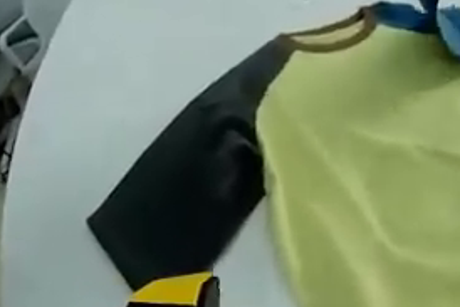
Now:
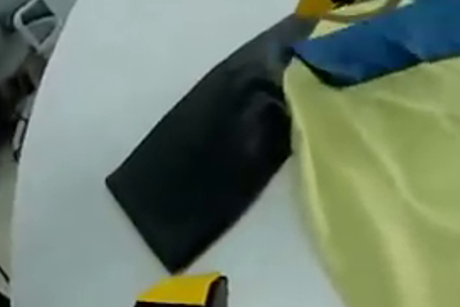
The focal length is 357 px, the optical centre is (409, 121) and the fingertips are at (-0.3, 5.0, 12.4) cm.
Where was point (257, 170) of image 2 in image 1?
[231, 212]
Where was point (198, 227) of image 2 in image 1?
[177, 268]
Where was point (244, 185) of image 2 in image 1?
[218, 227]
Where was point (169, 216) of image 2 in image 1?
[149, 255]
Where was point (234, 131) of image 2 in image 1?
[208, 170]
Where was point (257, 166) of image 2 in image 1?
[231, 208]
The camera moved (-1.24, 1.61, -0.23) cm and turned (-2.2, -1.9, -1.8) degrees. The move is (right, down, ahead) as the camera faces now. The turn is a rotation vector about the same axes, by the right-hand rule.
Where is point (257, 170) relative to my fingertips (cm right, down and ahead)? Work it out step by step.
In image 1: (231, 212)
Lens distortion: too large to triangulate
Estimated depth ≈ 22.7 cm
Right of the camera ≈ -10.4 cm
Down from the camera ≈ 3.3 cm
Offset = (right, down, depth) - fingertips = (-10.4, 3.3, 22.7) - (-0.3, 5.0, 12.4) = (-10.1, -1.7, 10.3) cm
Between the fingers? no
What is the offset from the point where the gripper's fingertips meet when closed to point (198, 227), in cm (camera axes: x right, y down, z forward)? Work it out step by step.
In image 1: (177, 268)
Lens distortion: too large to triangulate
Estimated depth ≈ 19.4 cm
Right of the camera ≈ -13.6 cm
Down from the camera ≈ 6.8 cm
Offset = (right, down, depth) - fingertips = (-13.6, 6.8, 19.4) - (-0.3, 5.0, 12.4) = (-13.3, 1.8, 7.0) cm
Between the fingers? no
